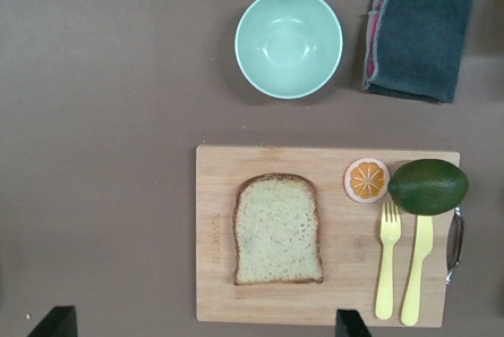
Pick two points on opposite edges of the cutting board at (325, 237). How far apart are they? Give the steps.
Actual span ≈ 23.8 cm
Opposite edges: (323, 325), (328, 149)
Span in pixels = √((328 - 323)² + (325 - 149)²) = 176 px
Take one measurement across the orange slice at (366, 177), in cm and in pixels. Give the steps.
Actual span ≈ 5.6 cm
Opposite edges: (366, 158), (366, 202)
Span in pixels = 202 - 158 = 44 px
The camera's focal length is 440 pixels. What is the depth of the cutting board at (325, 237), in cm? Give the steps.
Depth = focal length · actual span / span in pixels = 440 · 23.8 / 176 = 59.5 cm
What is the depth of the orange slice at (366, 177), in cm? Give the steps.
Depth = focal length · actual span / span in pixels = 440 · 5.6 / 44 = 56.0 cm
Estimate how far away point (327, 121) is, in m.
0.56
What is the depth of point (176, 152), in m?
0.57
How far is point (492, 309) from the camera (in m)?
0.59
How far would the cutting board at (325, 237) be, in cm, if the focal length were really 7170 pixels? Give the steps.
Depth = focal length · actual span / span in pixels = 7170 · 23.8 / 176 = 969.6 cm
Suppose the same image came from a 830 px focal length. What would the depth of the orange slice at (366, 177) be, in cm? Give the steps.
Depth = focal length · actual span / span in pixels = 830 · 5.6 / 44 = 105.6 cm
